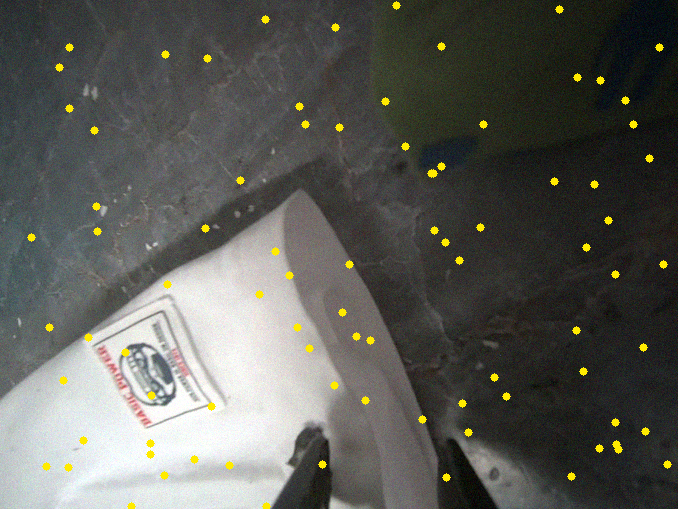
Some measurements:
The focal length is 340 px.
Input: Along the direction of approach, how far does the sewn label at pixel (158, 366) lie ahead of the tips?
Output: 2.8cm.
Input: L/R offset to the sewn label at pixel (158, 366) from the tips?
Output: 7.8cm left.
